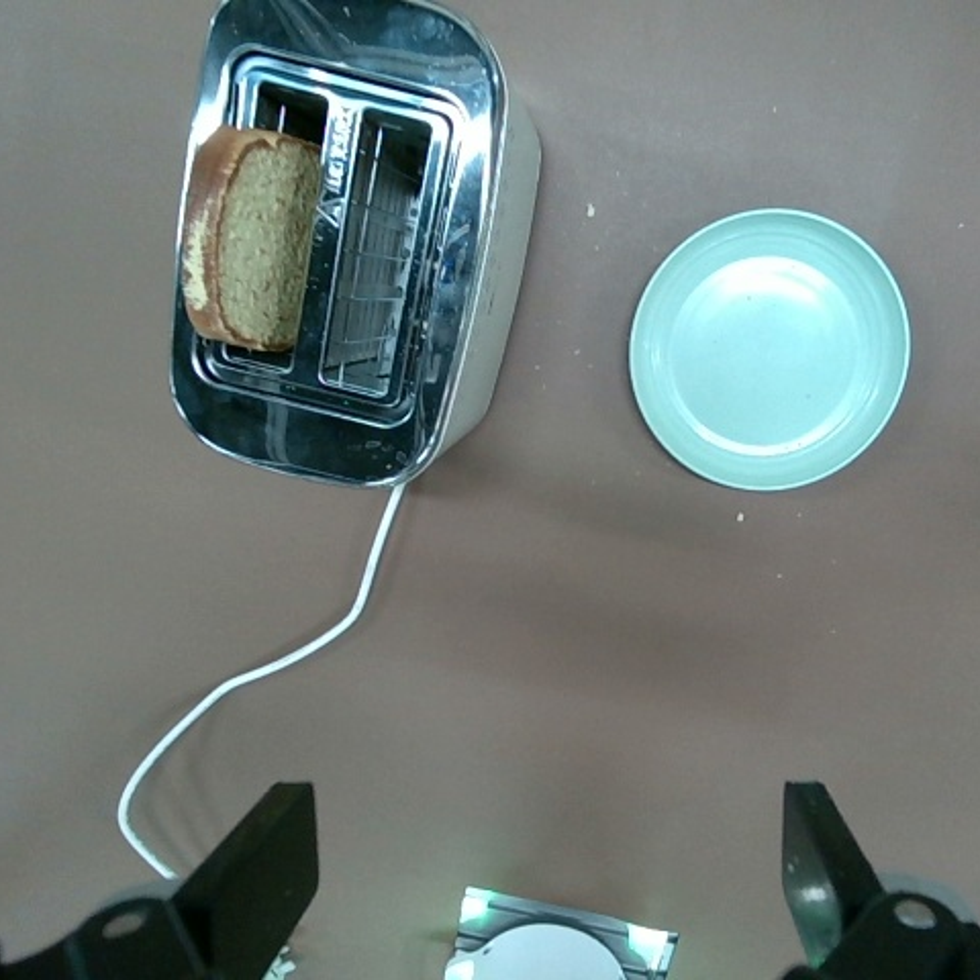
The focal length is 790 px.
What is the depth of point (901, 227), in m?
0.560
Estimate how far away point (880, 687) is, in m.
0.648
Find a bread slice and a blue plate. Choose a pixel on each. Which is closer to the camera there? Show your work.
Bread slice: pixel (254, 184), depth: about 36.7 cm
Blue plate: pixel (770, 327), depth: about 57.4 cm
Depths: 36.7 < 57.4
Answer: bread slice
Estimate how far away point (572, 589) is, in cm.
63.3
